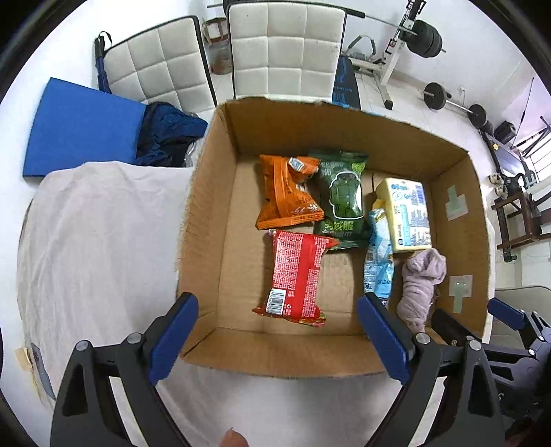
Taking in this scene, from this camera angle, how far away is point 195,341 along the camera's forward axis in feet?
0.555

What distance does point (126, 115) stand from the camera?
1.630 ft

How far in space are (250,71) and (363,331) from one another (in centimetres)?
85.6

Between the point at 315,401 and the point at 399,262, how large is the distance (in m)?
0.226

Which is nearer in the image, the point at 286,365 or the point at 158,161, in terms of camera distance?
the point at 286,365

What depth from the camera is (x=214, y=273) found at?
23.2 centimetres

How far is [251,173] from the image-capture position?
11.16 inches

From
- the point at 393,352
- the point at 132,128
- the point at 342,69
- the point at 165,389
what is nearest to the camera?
the point at 393,352

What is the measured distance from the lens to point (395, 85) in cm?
139.3

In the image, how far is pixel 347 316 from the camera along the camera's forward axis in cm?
24.5

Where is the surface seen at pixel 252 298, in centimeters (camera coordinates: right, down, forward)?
(-3.0, 7.8, 24.7)

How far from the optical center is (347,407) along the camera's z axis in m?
0.214

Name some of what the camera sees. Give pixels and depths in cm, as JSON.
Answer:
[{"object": "weight bench", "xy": [348, 83], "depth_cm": 108.2}, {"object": "cardboard box", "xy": [220, 213], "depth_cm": 24.2}, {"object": "dark green packet", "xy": [341, 196], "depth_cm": 23.5}, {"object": "white cloth-covered table", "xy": [96, 248], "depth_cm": 25.4}, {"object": "orange packet", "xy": [286, 193], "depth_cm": 22.7}]

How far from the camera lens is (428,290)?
20.4cm

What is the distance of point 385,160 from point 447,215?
0.430ft

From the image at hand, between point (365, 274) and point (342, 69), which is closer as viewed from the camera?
point (365, 274)

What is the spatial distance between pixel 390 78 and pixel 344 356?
2.282 m

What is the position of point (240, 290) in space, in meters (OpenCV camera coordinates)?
(-0.044, 0.069, 0.249)
